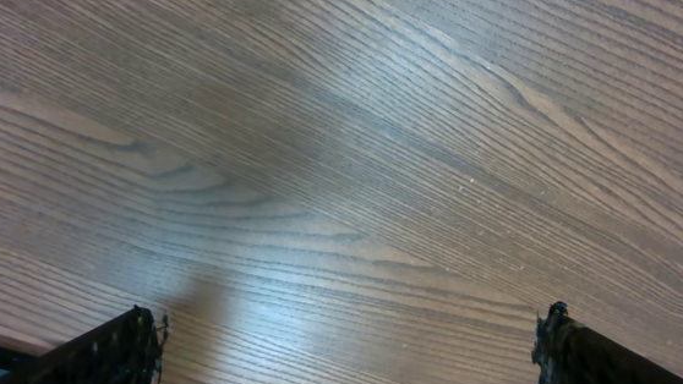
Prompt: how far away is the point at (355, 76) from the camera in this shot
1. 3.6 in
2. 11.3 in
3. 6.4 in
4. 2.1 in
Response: 2

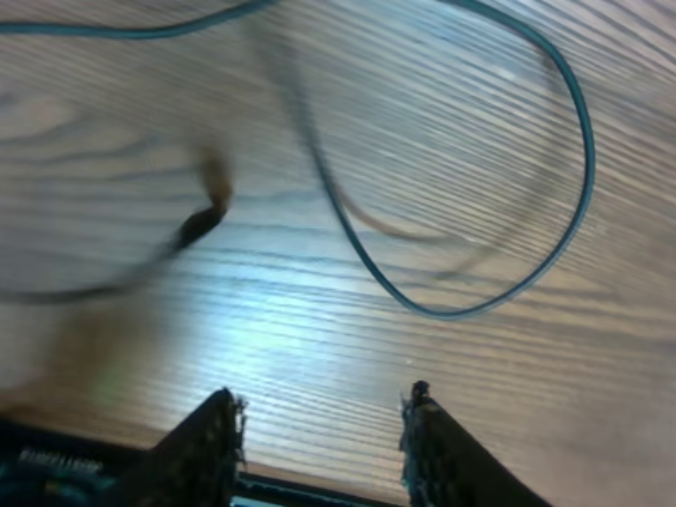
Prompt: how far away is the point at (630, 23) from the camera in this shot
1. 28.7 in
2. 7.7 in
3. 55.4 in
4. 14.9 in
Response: 2

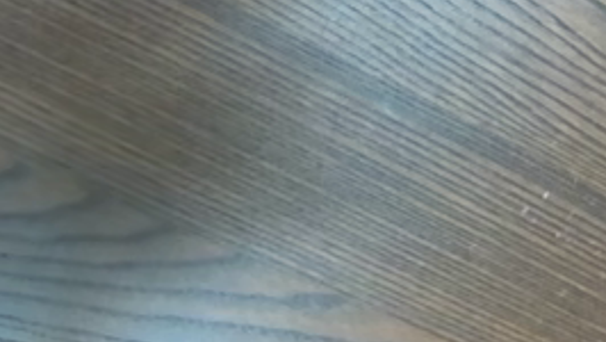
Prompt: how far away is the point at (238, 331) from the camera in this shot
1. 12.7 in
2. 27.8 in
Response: 1

